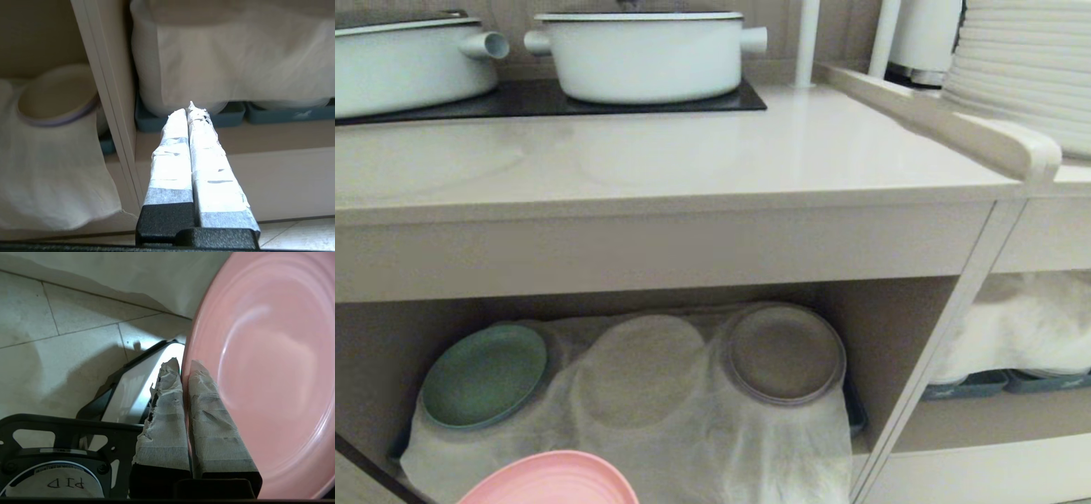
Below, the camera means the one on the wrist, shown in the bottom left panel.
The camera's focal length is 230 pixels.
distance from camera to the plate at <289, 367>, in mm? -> 177 mm
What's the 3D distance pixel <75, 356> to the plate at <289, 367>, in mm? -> 642 mm
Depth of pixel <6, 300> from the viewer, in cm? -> 60.7 cm
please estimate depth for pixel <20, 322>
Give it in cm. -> 62.7 cm
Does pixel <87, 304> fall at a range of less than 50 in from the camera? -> yes
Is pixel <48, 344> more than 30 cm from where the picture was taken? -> yes
